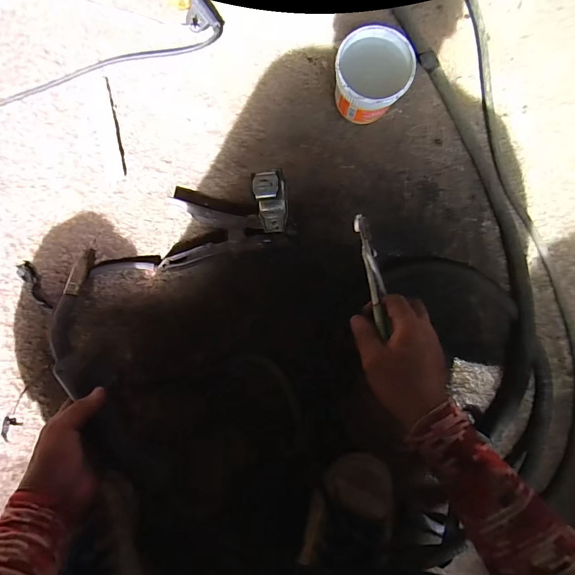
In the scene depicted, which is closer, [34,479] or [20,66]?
[34,479]

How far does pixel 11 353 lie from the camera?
0.484 meters

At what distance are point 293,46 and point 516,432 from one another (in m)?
0.626

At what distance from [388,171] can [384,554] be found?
49.6cm

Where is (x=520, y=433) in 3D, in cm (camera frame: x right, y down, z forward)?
(32.1, 20.1, 49.8)

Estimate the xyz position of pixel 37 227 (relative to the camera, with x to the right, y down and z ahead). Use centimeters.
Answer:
(-34.1, -8.1, 49.2)

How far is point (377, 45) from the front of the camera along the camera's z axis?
436 mm

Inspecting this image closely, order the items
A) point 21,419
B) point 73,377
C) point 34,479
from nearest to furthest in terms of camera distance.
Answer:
point 34,479 < point 73,377 < point 21,419

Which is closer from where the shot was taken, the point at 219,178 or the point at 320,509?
the point at 320,509

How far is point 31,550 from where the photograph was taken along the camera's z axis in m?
0.287

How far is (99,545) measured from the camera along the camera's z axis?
41.5cm

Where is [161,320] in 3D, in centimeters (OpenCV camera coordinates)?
(-16.9, 4.5, 48.5)

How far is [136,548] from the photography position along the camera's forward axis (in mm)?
421

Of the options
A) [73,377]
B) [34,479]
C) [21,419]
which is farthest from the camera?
[21,419]

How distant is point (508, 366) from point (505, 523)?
27.0 centimetres

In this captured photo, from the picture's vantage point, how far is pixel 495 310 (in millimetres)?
495

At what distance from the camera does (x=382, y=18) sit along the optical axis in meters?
0.521

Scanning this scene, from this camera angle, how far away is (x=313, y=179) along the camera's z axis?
0.511m

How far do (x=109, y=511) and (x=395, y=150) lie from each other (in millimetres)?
597

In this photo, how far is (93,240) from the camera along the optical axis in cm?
49.3

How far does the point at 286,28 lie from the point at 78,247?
0.424 meters

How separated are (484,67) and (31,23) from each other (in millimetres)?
635
